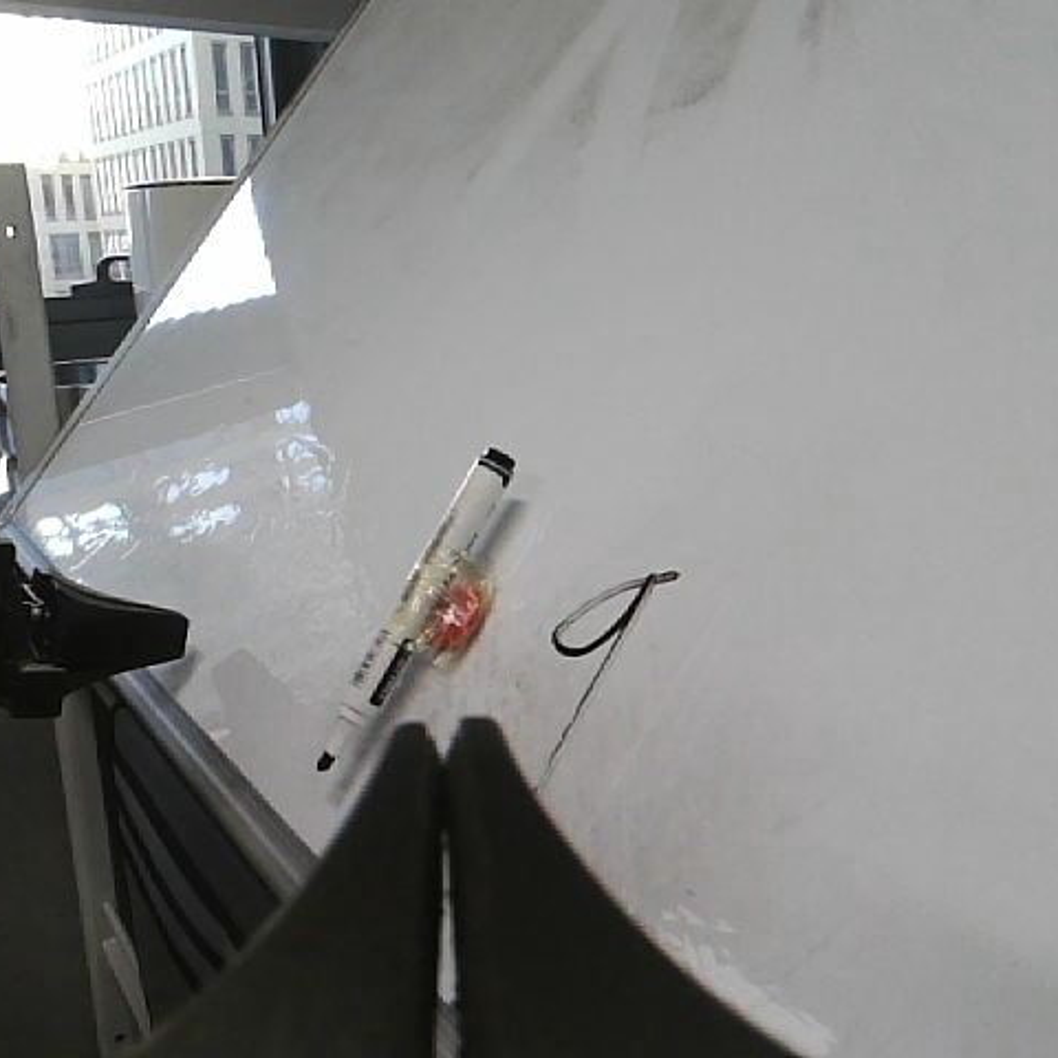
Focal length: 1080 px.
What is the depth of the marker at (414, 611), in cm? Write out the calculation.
Real size ~ 13.5 cm
Opposite edges: (329, 767), (503, 453)
Size in pixels = sqrt((503 - 329)**2 + (767 - 453)**2) = 359 px
Depth = focal length * real size / size in pixels = 1080 * 13.5 / 359 = 40.6 cm
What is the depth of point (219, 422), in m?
0.691
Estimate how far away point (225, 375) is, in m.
0.723
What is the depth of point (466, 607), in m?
0.404
